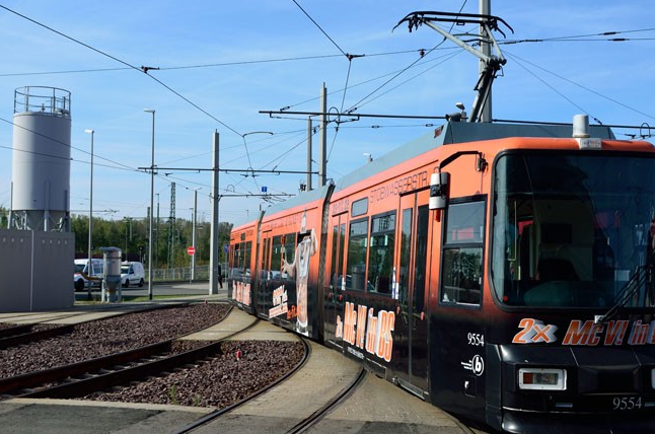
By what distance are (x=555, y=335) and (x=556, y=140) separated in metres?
1.83

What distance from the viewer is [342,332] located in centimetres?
1380

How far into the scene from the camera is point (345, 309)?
13.6 metres

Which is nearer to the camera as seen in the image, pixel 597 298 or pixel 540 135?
pixel 597 298

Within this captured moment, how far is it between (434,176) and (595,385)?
2.76 metres

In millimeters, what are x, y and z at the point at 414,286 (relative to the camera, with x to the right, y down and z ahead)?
(986, 789, 9605)

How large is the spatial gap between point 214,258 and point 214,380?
112ft

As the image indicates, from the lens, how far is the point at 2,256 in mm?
30913

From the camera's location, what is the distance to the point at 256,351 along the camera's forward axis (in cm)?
1793

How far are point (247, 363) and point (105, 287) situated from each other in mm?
29580

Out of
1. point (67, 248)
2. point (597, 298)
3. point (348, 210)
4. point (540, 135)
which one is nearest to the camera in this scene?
point (597, 298)

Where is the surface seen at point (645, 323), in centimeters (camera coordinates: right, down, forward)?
(287, 97, 768)

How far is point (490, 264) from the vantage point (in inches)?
309

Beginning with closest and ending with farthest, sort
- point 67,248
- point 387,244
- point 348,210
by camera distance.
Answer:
point 387,244 → point 348,210 → point 67,248

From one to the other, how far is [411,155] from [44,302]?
26.8m

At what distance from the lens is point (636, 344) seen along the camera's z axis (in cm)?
763

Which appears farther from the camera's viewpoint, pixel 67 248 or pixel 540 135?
pixel 67 248

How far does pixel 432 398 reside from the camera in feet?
29.0

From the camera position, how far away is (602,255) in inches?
302

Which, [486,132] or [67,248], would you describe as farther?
[67,248]

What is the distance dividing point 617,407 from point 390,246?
4.11m

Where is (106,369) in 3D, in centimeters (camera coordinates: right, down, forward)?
(-408, 282, 1555)

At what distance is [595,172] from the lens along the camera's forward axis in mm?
7881
